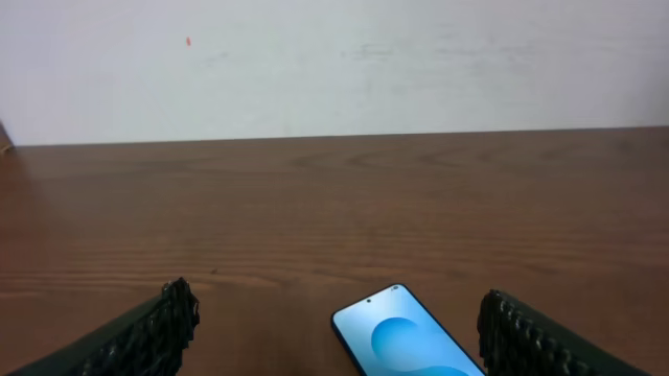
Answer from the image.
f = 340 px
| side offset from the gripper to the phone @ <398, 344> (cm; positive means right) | 4.7 |
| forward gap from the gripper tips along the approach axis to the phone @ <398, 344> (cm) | 10.6 |
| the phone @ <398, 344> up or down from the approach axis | down |
